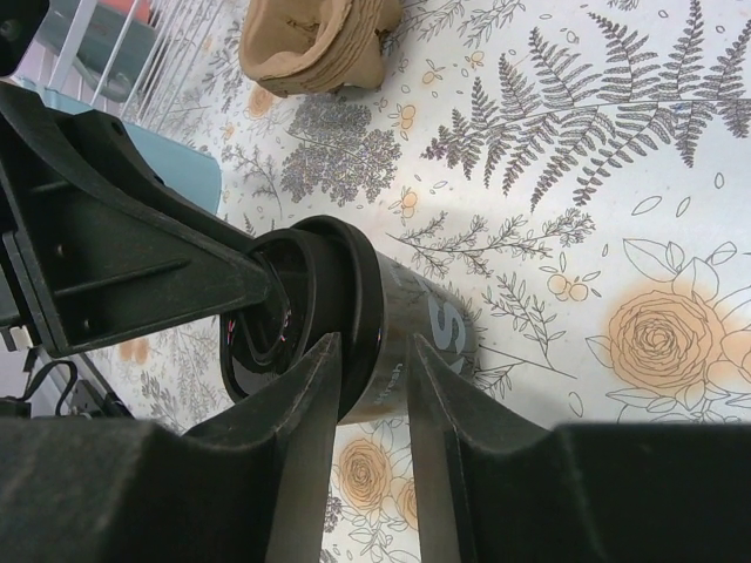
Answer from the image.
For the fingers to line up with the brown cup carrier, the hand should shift 0.032 m to the left.
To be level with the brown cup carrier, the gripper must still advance 0.184 m.
